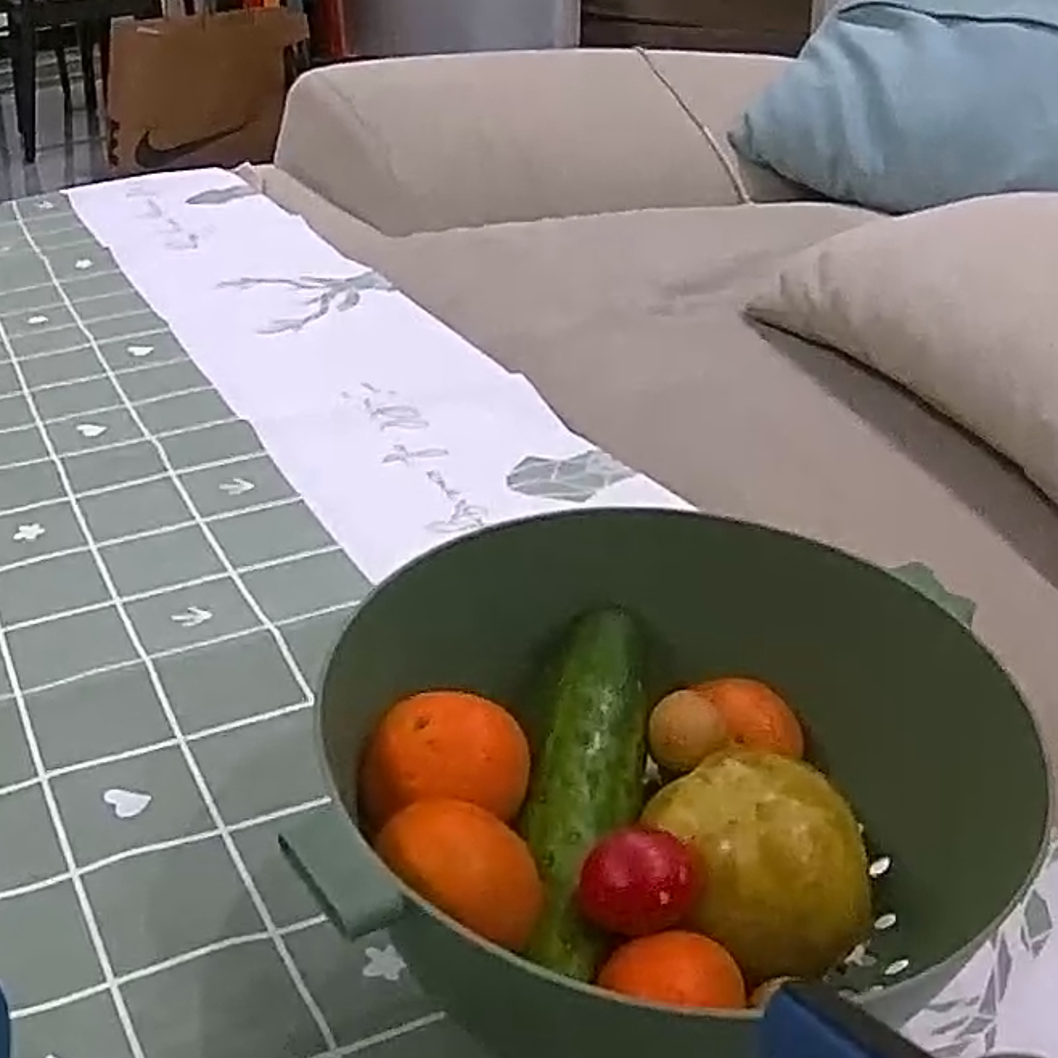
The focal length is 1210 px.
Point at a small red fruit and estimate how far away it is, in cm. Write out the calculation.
Location: (637, 880)
Edges: (576, 892), (696, 869)
Apparent size = √((696 − 576)² + (892 − 869)²) = 122 px
Physical size ≈ 3.0 cm
Depth = focal length × physical size / apparent size = 1210 × 3.0 / 122 = 29.8 cm
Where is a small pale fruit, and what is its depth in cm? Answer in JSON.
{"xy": [685, 727], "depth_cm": 34.3}
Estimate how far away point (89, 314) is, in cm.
74.2
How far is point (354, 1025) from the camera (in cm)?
32.1
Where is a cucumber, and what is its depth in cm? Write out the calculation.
Location: (590, 743)
Edges: (530, 784), (643, 799)
Apparent size = √((643 − 530)² + (799 − 784)²) = 114 px
Physical size ≈ 3.2 cm
Depth = focal length × physical size / apparent size = 1210 × 3.2 / 114 = 34.0 cm
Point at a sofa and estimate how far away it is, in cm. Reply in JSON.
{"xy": [568, 131], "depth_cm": 97.6}
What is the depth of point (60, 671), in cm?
44.5
